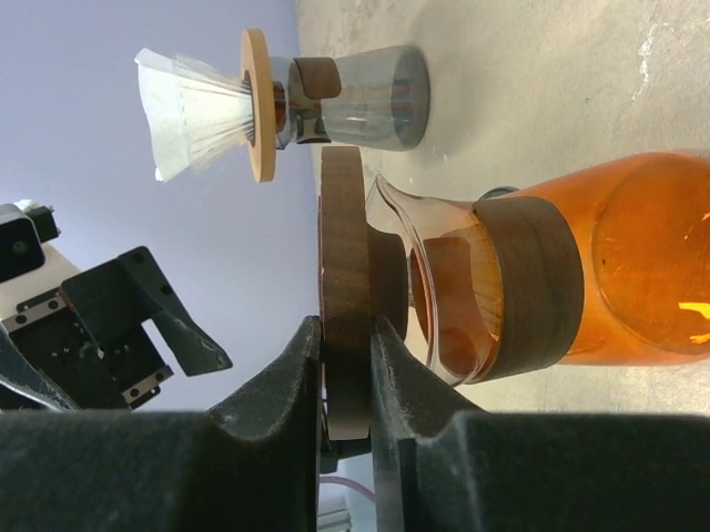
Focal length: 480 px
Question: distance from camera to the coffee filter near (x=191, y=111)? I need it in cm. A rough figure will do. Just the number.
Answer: 35

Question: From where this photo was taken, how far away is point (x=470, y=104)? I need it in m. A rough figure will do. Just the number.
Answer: 0.34

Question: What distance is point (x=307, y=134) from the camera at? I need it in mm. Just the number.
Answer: 399

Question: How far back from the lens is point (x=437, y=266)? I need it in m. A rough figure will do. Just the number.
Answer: 0.14

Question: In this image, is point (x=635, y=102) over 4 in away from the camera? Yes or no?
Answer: yes

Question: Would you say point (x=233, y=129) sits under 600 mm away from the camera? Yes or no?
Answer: yes

